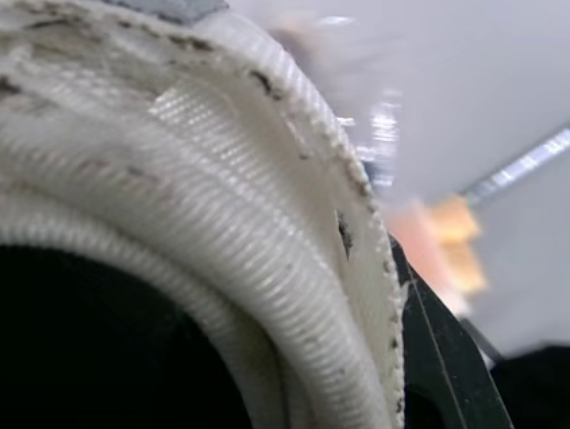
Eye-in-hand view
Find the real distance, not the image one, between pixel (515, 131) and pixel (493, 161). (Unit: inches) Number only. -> 2.7
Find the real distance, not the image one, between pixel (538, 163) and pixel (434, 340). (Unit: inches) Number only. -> 41.9
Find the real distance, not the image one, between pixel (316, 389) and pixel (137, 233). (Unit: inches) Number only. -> 1.0
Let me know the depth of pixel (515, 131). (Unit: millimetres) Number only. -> 959
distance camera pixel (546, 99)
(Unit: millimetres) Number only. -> 915
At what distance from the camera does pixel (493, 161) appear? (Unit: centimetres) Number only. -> 100.4
